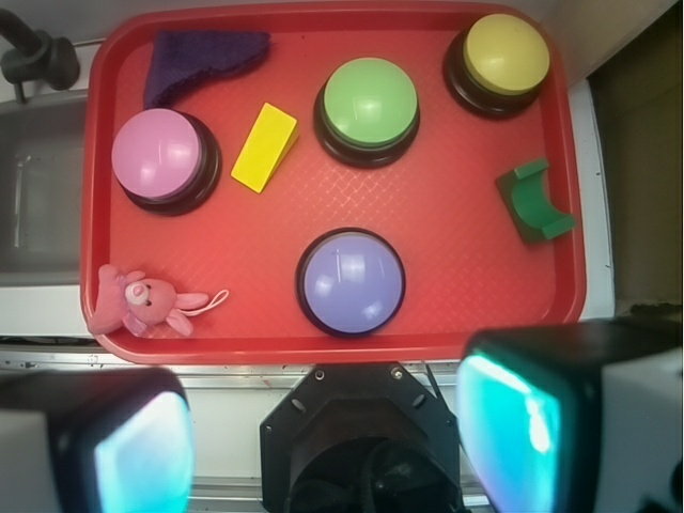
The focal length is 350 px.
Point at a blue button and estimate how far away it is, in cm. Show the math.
Position in the image: (352, 282)
Edges: (295, 282), (404, 282)
Apparent size = 404 − 295 = 109 px
Real size ≈ 8.1 cm
Depth = focal length × real size ÷ apparent size = 350 × 8.1 ÷ 109 = 26.0 cm
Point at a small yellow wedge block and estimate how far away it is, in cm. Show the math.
Position in the image: (265, 148)
Edges: (247, 186), (284, 112)
Apparent size = √((284 − 247)² + (186 − 112)²) = 83 px
Real size ≈ 6.5 cm
Depth = focal length × real size ÷ apparent size = 350 × 6.5 ÷ 83 = 27.4 cm
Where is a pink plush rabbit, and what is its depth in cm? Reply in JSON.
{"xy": [143, 299], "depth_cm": 25.2}
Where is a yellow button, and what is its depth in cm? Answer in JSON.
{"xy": [504, 55], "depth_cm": 26.2}
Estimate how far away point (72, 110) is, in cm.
30.3
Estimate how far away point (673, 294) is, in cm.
24.3
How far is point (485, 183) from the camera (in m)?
0.290
